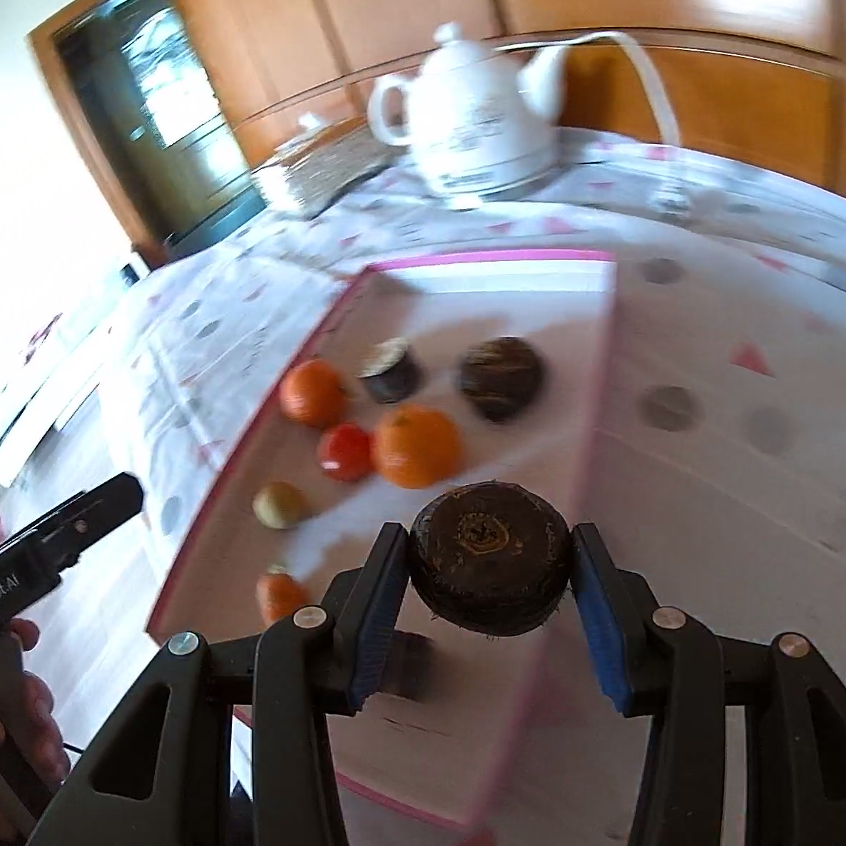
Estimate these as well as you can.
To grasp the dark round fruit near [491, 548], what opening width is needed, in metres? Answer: Probably around 0.043 m.
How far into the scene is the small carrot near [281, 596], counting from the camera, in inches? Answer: That's 6.6 in.
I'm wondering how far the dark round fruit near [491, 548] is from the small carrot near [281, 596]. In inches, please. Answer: Estimated: 4.8 in.
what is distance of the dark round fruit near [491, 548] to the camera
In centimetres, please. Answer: About 10.5 cm from the camera.
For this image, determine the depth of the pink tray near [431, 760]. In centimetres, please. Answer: Roughly 12.9 cm from the viewpoint.
